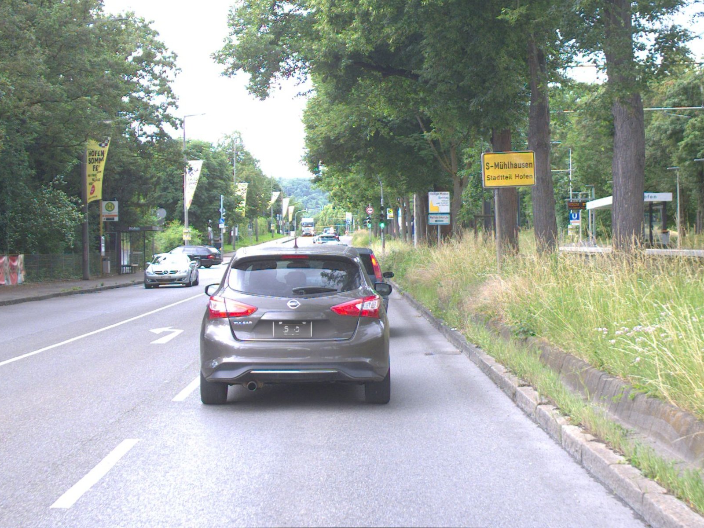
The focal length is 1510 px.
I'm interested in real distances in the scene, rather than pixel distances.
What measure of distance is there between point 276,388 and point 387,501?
4.87 m

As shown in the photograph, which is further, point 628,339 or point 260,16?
point 260,16

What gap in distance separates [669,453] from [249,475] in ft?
8.90

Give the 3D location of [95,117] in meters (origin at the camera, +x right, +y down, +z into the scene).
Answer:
(-9.45, -5.35, 55.45)

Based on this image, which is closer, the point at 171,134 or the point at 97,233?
the point at 97,233

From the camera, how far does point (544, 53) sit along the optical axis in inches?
1226

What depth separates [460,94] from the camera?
37047 mm

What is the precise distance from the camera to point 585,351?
47.8 ft

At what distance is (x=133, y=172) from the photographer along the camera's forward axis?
78.1 metres

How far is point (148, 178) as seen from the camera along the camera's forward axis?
7794 centimetres

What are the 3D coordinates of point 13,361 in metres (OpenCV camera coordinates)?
(-4.40, 1.26, 19.61)

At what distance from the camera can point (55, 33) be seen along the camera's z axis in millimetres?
52295

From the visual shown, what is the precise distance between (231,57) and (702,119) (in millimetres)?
45476

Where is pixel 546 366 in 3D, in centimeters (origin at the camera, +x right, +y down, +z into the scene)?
(180, 95, 1395)

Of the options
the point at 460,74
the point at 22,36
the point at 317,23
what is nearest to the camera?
the point at 460,74

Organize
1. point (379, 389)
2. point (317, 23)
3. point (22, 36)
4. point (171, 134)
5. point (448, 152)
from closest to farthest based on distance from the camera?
point (379, 389) < point (317, 23) < point (22, 36) < point (448, 152) < point (171, 134)

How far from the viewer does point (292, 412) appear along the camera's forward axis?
13475mm

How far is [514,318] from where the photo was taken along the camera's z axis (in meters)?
20.7

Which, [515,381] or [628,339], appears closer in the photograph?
[628,339]

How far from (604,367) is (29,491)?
235 inches

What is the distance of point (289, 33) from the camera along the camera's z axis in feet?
126

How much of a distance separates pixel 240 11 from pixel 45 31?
34.3ft

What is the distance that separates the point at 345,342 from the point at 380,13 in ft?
49.9
